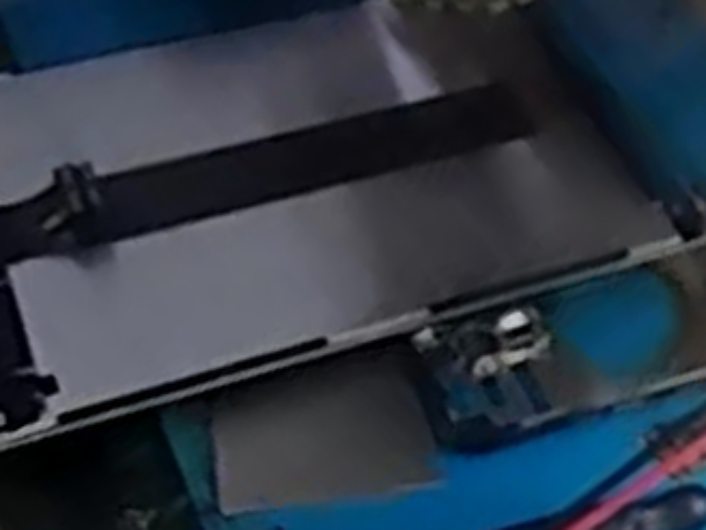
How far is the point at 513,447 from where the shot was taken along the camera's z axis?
0.503 m

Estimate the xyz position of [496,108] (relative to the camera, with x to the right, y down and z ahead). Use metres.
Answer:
(0.051, -0.056, 0.587)

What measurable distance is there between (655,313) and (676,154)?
11.0cm

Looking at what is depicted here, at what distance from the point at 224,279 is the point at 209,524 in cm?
9.2

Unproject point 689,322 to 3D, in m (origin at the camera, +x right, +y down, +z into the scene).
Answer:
(0.111, 0.019, 0.535)

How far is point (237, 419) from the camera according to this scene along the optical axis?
51.0cm

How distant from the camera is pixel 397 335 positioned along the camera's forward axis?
1.719 ft

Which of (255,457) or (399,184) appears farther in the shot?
(399,184)

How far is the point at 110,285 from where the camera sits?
0.550 meters

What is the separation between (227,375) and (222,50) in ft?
0.572

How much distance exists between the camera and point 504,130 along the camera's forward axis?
22.75 inches

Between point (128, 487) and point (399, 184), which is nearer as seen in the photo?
point (128, 487)

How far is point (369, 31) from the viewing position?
645mm

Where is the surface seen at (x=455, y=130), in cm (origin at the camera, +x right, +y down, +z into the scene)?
(3.6, -4.8, 58.2)

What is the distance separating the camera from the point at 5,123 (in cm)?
61.7

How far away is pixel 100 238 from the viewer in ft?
1.819

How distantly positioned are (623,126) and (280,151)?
13.5 cm

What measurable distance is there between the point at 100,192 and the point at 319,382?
0.332 ft

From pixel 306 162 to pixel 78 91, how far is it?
4.12 inches

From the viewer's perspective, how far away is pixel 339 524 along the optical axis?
494 millimetres
